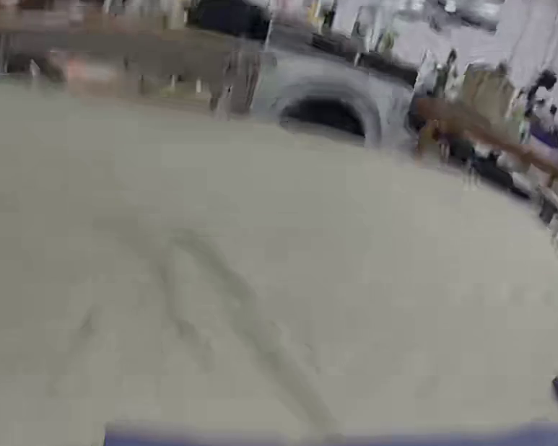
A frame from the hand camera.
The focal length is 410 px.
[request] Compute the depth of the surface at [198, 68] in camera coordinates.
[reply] about 49.9 inches
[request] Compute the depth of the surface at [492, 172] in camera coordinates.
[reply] about 160.4 inches
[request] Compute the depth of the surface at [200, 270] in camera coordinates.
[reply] about 14.1 inches
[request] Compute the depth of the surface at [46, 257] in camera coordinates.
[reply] about 12.0 inches
